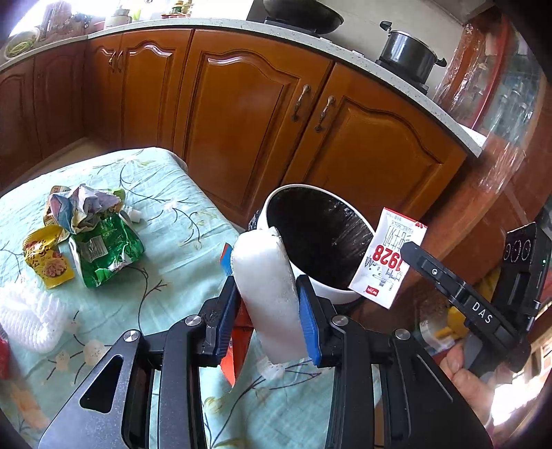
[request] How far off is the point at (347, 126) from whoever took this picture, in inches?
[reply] 19.3 in
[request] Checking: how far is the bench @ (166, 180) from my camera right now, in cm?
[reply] 29.0 cm
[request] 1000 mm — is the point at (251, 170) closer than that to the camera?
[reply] yes
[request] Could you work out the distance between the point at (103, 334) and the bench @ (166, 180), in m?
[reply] 0.230 m
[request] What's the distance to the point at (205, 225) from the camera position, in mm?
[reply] 259 mm
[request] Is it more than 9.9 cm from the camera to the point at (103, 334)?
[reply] yes
